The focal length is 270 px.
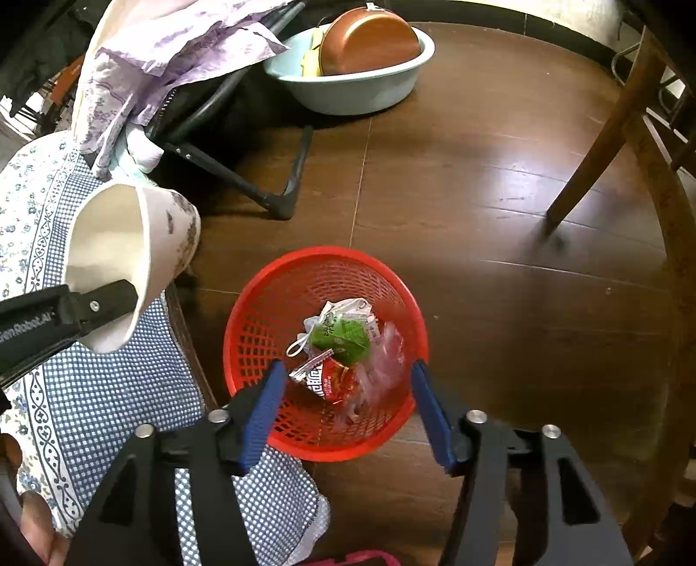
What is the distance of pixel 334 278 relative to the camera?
313 mm

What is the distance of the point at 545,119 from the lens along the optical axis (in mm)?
415

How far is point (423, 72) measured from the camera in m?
0.527

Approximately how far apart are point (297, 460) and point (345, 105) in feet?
2.118

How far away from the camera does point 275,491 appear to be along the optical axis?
0.712ft

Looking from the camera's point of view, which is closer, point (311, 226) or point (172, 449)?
point (172, 449)

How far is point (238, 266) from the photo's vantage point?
0.508 metres

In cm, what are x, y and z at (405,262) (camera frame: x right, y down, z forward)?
(9.1, -5.5, 42.7)

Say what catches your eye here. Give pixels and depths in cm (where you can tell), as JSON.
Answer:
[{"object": "copper pan", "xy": [370, 39]}, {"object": "green packet", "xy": [342, 337], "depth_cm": 31.2}, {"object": "red basket", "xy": [260, 314], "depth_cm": 30.4}, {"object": "pale blue basin", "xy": [360, 91], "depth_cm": 41.8}, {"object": "blue checked cloth", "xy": [113, 400]}, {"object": "red packet", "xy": [330, 381], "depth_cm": 30.3}]

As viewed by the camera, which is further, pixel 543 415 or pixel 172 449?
pixel 543 415

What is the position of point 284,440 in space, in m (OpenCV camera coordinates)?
(-0.065, 0.143, 0.234)

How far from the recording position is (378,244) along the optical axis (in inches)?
17.52

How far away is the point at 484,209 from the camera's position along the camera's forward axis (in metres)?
0.412

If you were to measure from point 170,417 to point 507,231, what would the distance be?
558 millimetres

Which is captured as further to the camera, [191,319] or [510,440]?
[191,319]

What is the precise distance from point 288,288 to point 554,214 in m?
0.461

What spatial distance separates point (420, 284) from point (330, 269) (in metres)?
0.181

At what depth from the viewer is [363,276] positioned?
0.916 feet
